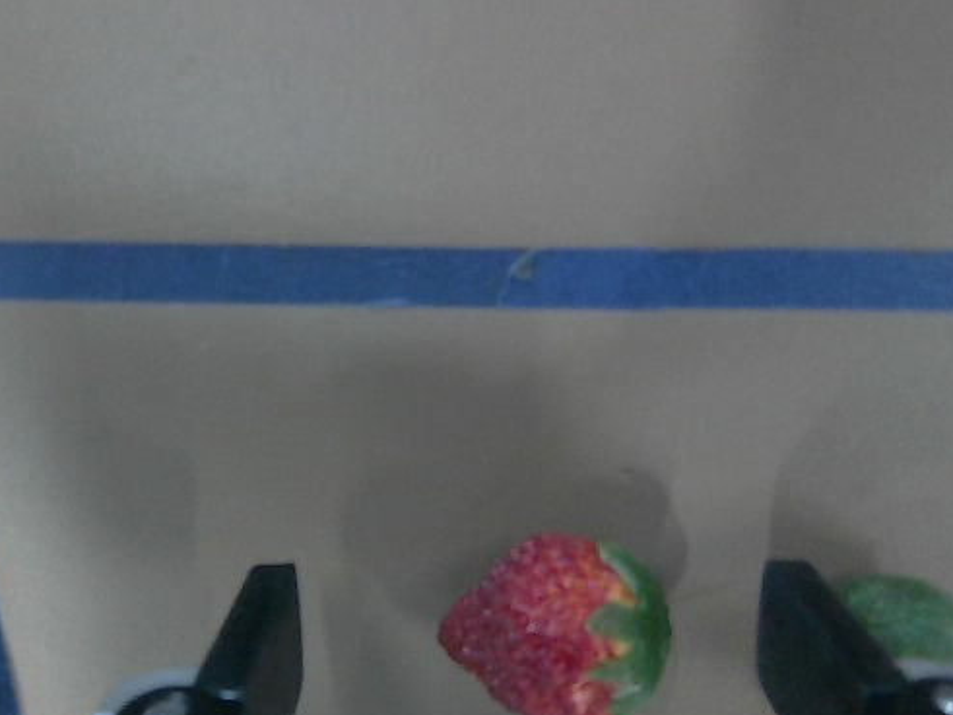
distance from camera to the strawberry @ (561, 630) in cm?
13.6
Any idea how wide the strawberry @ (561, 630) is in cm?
3.0
